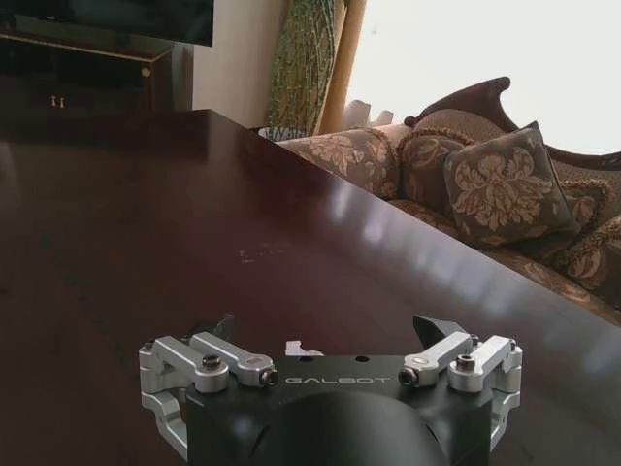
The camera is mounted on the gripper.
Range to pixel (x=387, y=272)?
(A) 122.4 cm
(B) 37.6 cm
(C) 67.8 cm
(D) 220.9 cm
B
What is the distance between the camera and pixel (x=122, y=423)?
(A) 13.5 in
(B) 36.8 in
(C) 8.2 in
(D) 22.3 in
C
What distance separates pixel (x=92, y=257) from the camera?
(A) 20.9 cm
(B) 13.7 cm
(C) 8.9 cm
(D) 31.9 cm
D
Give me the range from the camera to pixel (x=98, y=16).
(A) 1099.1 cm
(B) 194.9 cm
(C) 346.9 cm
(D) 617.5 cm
B
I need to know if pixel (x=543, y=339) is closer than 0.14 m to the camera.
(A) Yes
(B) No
B
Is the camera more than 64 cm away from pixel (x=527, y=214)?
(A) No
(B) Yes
B
